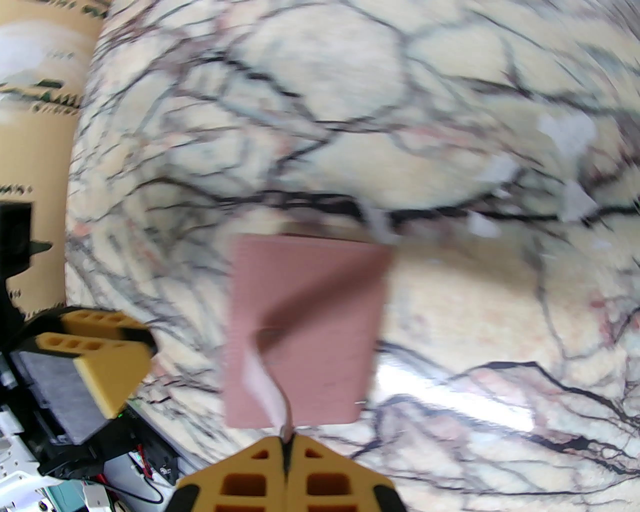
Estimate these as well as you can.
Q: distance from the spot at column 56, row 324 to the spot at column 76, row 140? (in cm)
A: About 38.9cm.
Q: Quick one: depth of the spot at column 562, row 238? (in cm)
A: About 12.0cm.
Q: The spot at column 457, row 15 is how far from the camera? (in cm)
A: About 13.2cm.
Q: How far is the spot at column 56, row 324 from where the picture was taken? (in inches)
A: About 6.3in.
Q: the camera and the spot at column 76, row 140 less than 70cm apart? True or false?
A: True.
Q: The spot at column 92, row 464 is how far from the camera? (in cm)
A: About 27.5cm.
